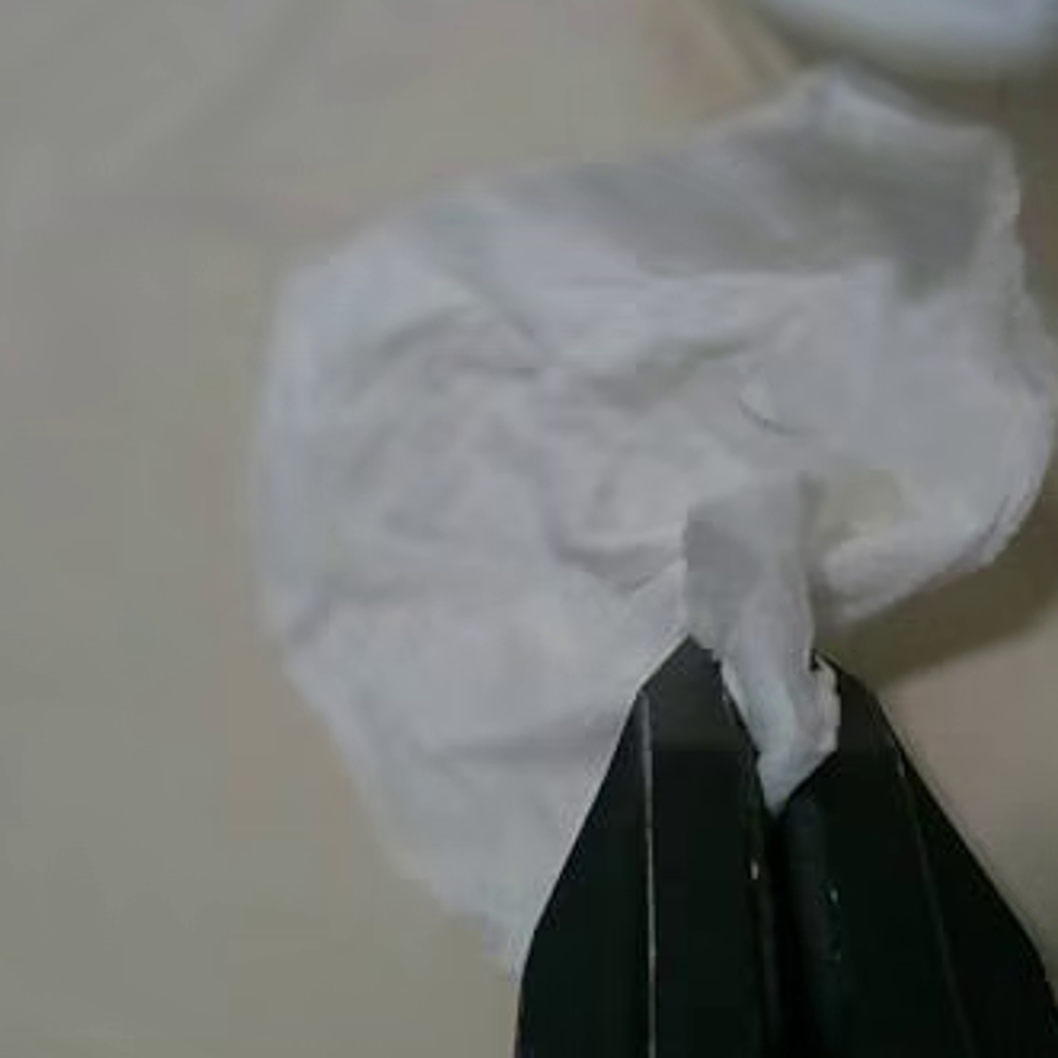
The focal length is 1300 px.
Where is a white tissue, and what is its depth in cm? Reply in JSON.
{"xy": [717, 391], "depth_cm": 12.0}
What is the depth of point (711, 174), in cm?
12.0
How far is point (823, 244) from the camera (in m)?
0.119
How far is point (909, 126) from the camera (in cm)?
10.9
